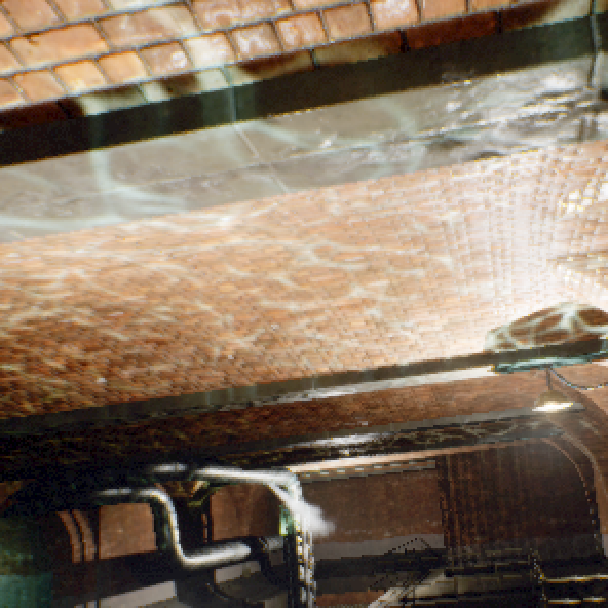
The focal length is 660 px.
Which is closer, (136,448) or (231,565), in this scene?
(136,448)

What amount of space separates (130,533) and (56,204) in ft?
63.7

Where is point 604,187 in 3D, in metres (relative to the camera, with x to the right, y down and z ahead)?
(1.85, -0.70, 3.92)

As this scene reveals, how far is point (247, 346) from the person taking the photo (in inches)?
267

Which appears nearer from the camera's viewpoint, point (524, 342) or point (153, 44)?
point (153, 44)

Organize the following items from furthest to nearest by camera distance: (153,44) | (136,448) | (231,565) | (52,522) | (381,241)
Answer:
(231,565), (52,522), (136,448), (381,241), (153,44)

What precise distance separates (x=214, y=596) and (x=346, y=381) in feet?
63.9

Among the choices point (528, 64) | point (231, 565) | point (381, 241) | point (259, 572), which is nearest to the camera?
point (528, 64)

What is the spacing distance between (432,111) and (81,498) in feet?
52.2

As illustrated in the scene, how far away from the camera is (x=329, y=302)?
596cm

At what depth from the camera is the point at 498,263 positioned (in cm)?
529

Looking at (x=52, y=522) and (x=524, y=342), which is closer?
(x=524, y=342)

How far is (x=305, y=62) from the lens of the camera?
96.6 inches

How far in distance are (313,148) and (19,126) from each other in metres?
1.07

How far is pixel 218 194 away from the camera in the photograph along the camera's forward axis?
300 centimetres

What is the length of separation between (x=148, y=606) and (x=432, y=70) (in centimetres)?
2135

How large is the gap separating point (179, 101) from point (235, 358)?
462cm

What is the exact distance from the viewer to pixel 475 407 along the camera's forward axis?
1131 cm

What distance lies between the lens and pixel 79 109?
269 centimetres

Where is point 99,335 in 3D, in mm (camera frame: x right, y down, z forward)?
(-1828, 358, 6520)

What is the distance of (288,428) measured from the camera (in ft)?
39.9

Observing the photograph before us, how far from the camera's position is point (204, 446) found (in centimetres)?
1300

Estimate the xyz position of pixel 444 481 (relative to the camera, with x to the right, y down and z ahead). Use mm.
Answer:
(4682, 5924, 20739)
